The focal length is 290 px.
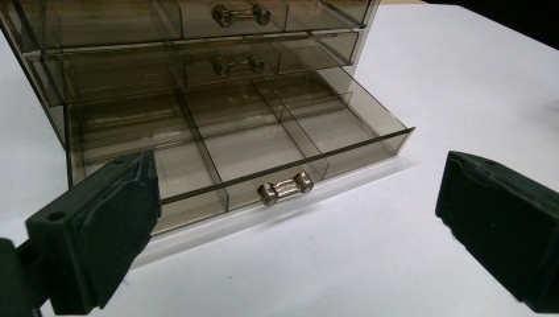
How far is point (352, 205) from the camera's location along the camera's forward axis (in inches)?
7.73

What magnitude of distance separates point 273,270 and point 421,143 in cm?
18.1

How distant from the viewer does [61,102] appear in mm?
166

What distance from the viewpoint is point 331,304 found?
0.490 feet

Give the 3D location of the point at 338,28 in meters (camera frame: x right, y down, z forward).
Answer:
(0.045, -0.101, 0.221)

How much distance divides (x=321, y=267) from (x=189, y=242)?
0.248 ft

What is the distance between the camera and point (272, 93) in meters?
0.269

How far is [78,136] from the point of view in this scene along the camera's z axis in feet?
0.626

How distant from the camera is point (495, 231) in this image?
0.071 metres

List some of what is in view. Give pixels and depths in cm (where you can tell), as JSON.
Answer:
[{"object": "smoky transparent drawer organizer", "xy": [198, 60]}, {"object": "small metal handle", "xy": [285, 189], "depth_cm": 17.6}]

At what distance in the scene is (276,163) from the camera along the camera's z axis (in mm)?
211

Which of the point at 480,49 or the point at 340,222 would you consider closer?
the point at 340,222

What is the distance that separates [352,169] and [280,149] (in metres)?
0.057

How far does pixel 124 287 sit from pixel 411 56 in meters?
0.412

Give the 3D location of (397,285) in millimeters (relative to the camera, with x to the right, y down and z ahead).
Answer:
(67, 72, 162)

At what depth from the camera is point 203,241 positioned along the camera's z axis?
0.531 feet

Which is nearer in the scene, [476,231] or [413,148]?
[476,231]

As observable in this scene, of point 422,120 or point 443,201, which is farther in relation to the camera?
point 422,120
